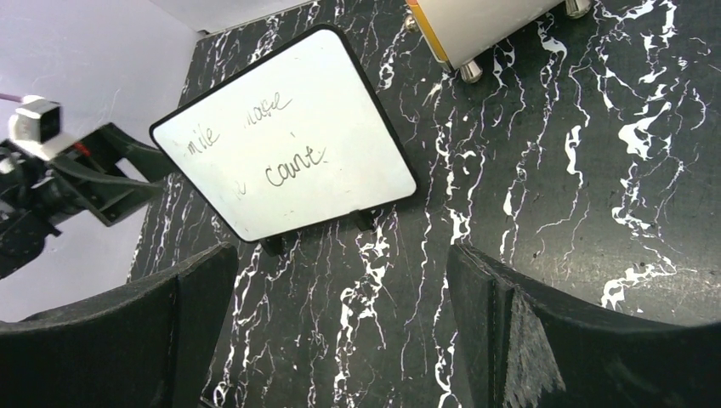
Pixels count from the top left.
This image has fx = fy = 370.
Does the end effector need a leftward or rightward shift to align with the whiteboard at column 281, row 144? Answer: left
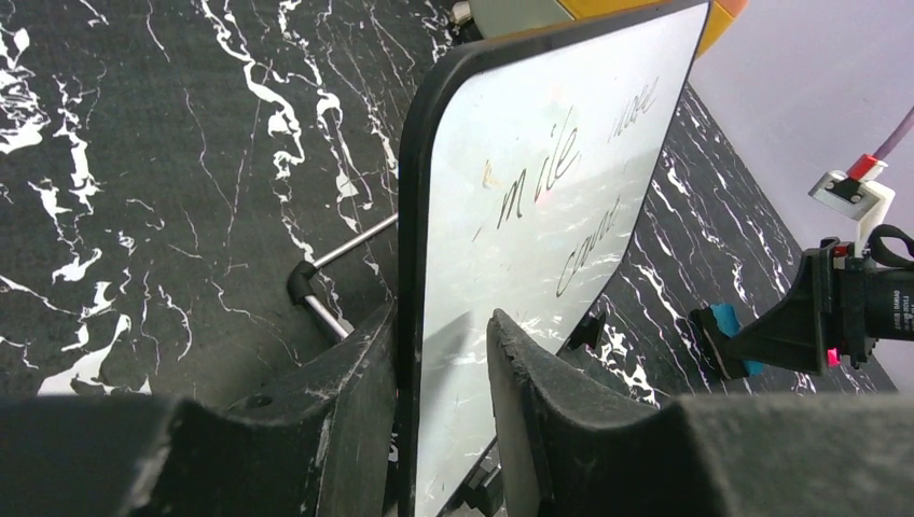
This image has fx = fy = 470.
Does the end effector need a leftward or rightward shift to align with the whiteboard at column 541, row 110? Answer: right
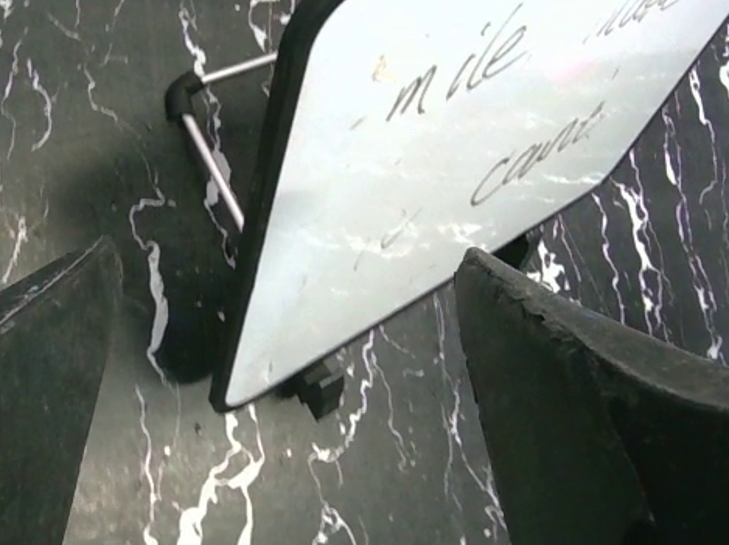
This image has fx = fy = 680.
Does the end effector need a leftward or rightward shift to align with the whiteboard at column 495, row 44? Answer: right
